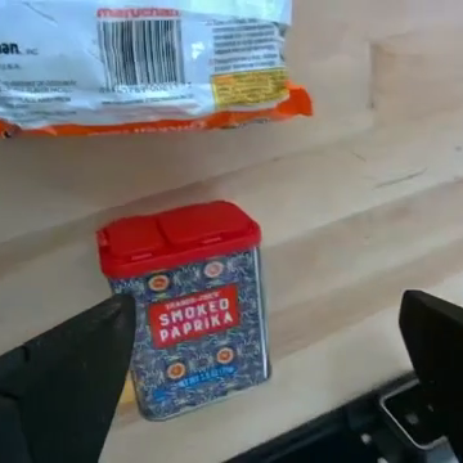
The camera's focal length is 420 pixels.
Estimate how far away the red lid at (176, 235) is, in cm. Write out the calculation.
Physical size: about 6.3 cm
Edge pixels: (100, 254), (251, 218)
Size in pixels = sqrt((251 - 100)^2 + (254 - 218)^2) = 155 px
Distance from the camera = focal length * physical size / size in pixels = 420 * 6.3 / 155 = 17.1 cm
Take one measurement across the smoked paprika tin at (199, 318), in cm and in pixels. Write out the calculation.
Physical size: about 8.8 cm
Edge pixels: (171, 211), (221, 398)
Size in pixels = sqrt((221 - 171)^2 + (398 - 211)^2) = 194 px
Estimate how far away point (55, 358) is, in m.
0.069
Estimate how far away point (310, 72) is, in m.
0.202
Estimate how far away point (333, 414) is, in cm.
29.3
